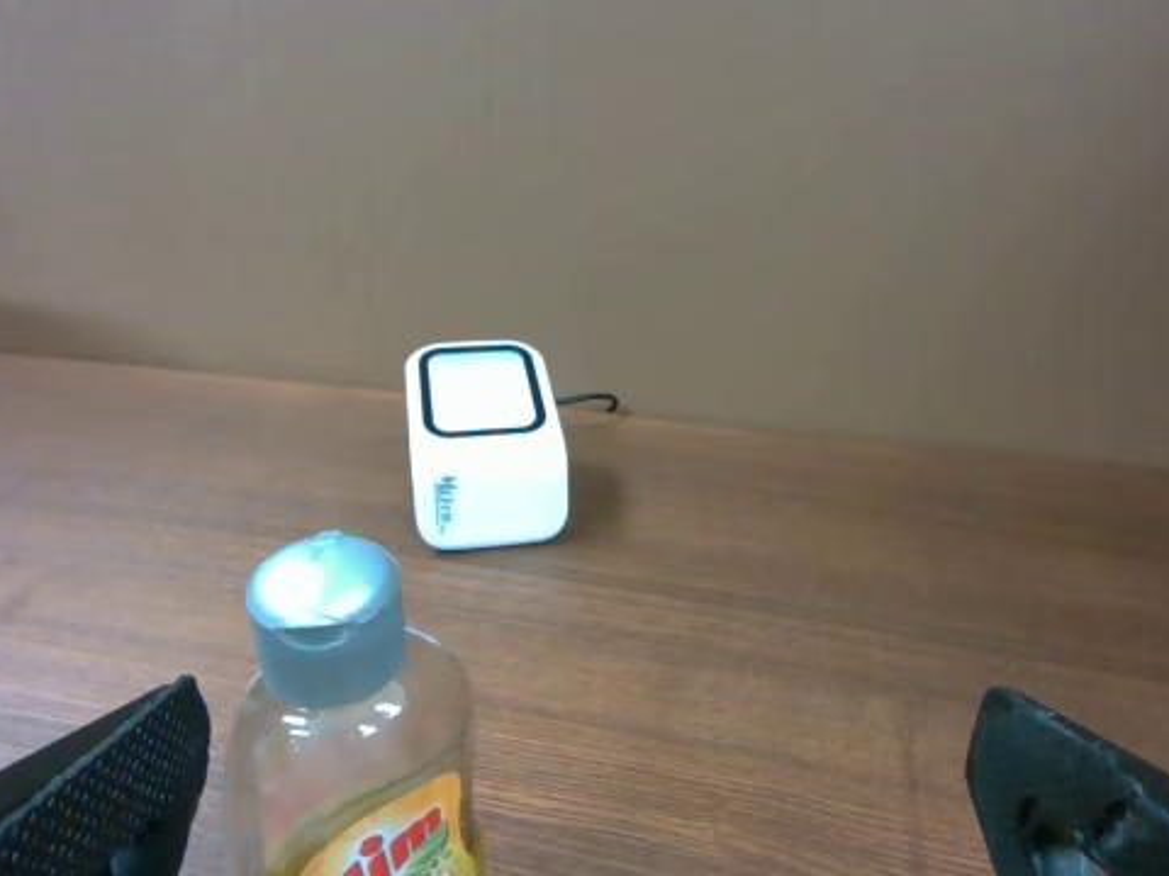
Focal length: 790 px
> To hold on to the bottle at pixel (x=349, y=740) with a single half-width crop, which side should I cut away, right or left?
Right.
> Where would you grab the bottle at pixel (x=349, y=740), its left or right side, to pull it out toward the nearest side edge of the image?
Left.
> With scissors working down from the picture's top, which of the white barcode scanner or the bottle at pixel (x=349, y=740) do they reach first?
The white barcode scanner.
